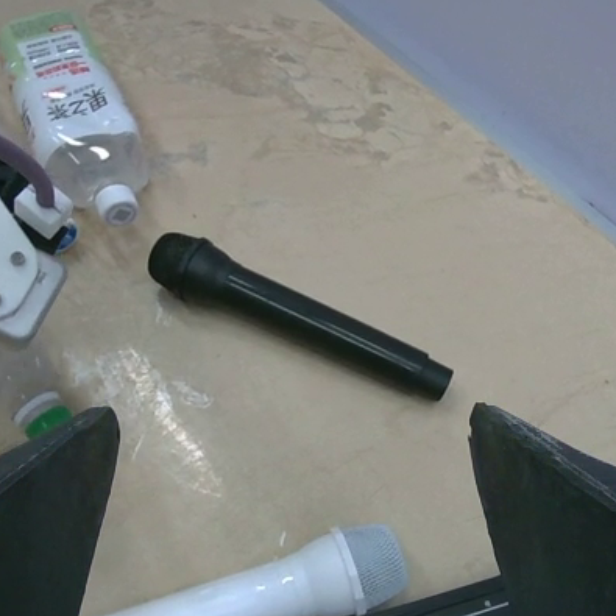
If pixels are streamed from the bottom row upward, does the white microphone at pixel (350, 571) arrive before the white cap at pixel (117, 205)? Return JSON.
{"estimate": "yes"}
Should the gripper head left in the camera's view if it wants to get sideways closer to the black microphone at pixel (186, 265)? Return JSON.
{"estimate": "yes"}
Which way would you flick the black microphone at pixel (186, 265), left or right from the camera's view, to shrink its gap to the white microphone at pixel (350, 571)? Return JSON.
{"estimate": "right"}
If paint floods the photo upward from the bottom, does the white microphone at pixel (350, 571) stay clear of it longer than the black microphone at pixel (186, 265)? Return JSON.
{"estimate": "no"}
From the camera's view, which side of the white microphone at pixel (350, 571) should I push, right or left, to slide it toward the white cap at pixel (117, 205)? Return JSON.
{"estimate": "right"}
